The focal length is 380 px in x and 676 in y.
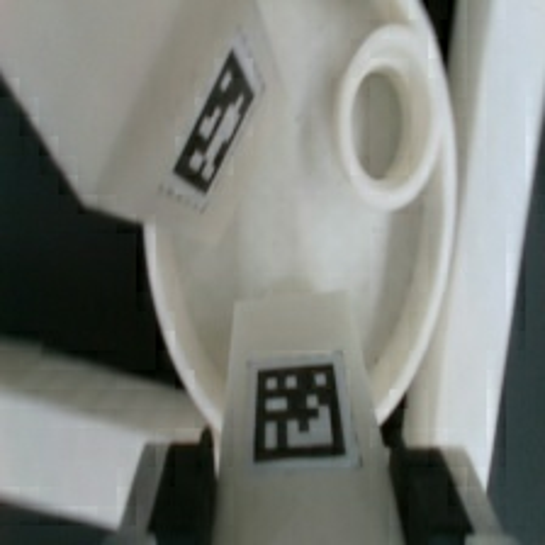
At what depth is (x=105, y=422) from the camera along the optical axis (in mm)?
134

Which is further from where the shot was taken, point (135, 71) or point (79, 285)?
point (79, 285)

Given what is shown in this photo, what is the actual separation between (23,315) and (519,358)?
0.670 ft

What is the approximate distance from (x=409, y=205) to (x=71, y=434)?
128 mm

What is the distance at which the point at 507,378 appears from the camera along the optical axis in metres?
0.159

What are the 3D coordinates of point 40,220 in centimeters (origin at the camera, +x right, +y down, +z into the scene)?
(-9.6, -1.1, 15.6)

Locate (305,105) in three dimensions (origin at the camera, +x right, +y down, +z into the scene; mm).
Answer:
(11, -34, 144)

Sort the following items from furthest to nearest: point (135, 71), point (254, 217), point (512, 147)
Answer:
point (254, 217) → point (512, 147) → point (135, 71)

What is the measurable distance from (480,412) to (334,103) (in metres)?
0.078

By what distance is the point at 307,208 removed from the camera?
146 mm

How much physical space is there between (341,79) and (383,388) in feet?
0.211

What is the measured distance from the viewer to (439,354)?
13.1 centimetres

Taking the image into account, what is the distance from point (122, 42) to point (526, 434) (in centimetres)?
17.3

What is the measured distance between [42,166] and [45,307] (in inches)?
1.27

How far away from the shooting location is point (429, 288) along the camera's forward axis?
130 mm

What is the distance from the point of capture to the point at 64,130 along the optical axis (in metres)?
0.063

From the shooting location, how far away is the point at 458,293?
12.8 centimetres

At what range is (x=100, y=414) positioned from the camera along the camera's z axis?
5.37 inches

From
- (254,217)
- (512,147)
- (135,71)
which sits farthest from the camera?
(254,217)

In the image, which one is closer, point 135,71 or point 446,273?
point 135,71

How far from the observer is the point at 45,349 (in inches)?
6.26

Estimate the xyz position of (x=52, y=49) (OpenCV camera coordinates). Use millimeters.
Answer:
(-36, -19, 61)

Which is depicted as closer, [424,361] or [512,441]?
[424,361]
